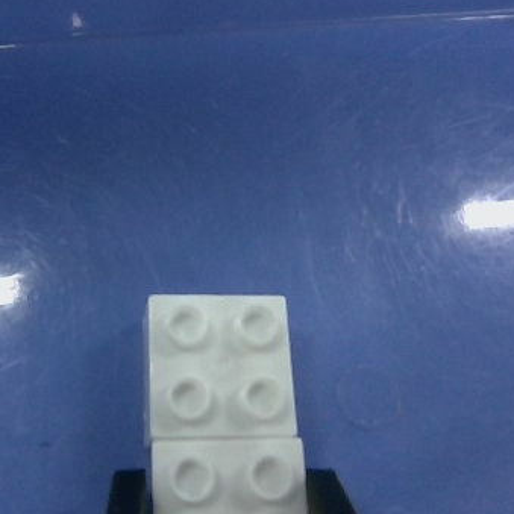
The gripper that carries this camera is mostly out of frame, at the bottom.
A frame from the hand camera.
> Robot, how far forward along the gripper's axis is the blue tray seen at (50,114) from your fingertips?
Around 0.049 metres forward.
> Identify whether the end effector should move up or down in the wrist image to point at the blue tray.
Shift up, then it points at the blue tray.
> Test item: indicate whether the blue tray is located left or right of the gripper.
Left.
